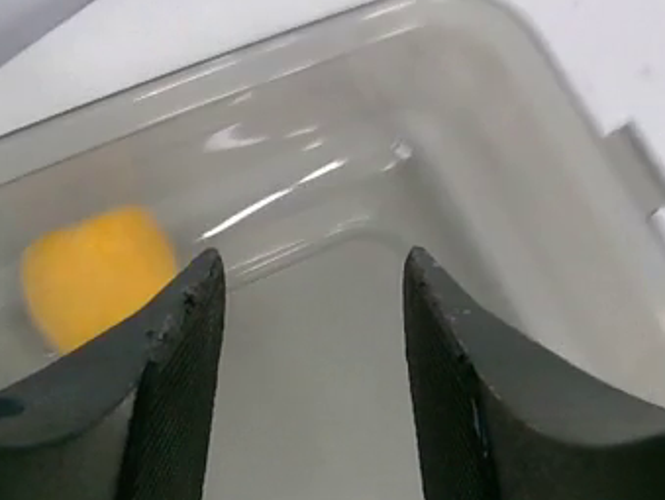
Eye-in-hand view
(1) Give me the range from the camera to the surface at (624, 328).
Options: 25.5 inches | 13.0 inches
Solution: 13.0 inches
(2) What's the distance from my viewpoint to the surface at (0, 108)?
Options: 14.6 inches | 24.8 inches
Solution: 14.6 inches
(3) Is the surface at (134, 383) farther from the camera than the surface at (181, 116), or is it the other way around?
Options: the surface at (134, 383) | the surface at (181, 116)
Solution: the surface at (181, 116)
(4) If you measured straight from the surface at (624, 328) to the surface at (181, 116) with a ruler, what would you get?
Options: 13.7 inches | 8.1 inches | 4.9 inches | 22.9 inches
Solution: 8.1 inches
